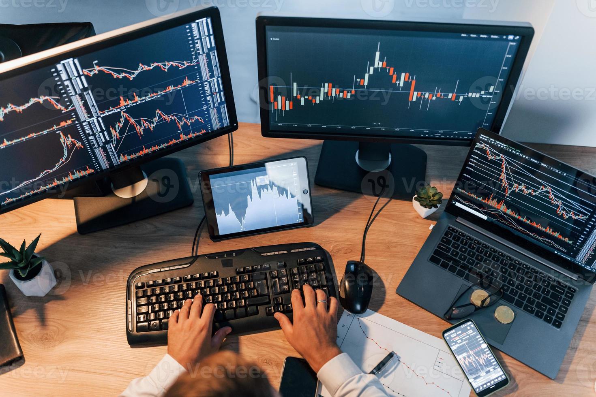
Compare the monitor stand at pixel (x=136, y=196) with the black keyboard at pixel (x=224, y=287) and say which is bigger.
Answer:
black keyboard
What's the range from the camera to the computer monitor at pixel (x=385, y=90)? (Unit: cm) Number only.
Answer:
117.3
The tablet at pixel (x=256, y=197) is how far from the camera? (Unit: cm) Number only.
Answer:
123.6
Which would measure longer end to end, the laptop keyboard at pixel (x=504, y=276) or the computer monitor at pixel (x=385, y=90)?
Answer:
computer monitor
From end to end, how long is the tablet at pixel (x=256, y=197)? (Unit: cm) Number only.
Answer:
23.5
